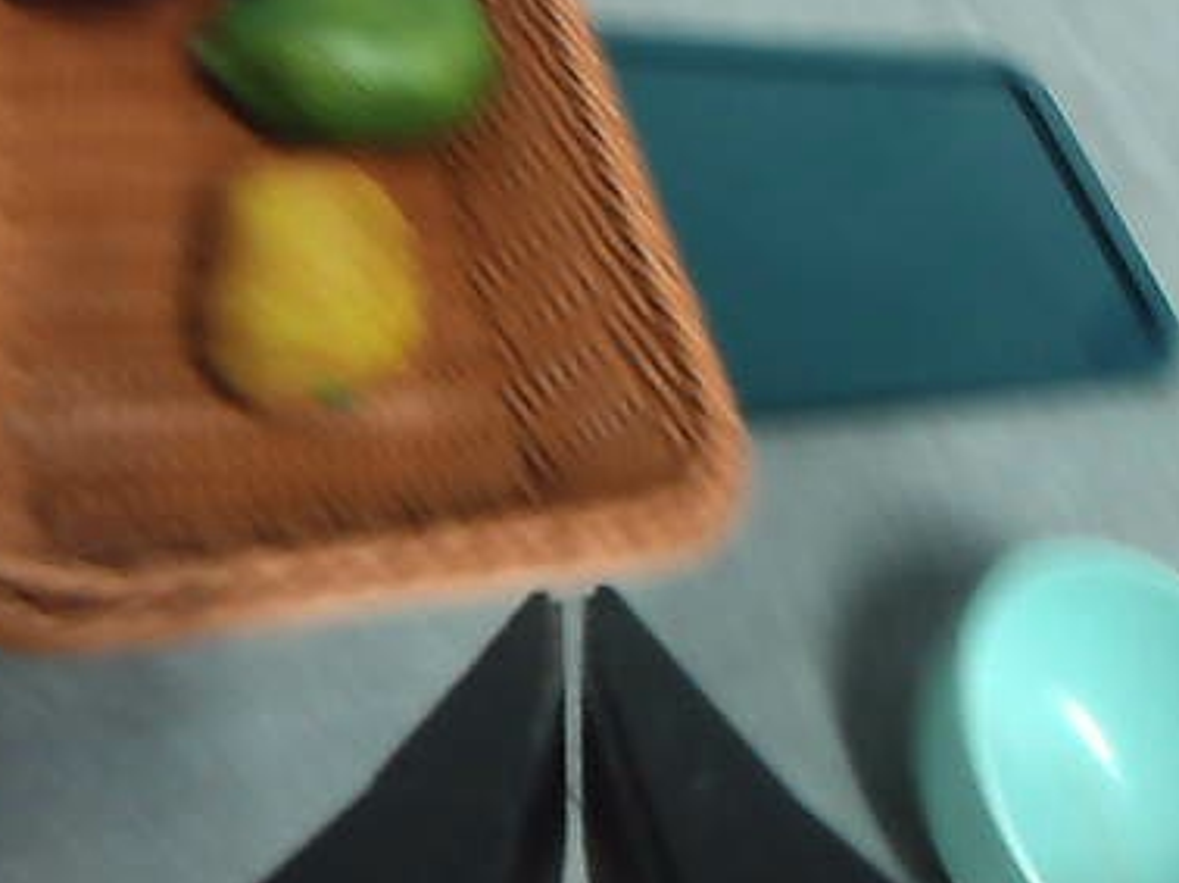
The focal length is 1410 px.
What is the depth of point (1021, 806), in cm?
40.7
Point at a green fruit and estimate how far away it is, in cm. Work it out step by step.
Pixel: (335, 48)
Edge pixels: (194, 49), (494, 49)
Apparent size = 494 − 194 = 300 px
True size ≈ 8.4 cm
Depth = focal length × true size / apparent size = 1410 × 8.4 / 300 = 39.5 cm
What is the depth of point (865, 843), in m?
0.382
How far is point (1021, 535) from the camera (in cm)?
46.7
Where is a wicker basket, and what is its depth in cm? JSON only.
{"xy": [70, 491], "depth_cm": 33.4}
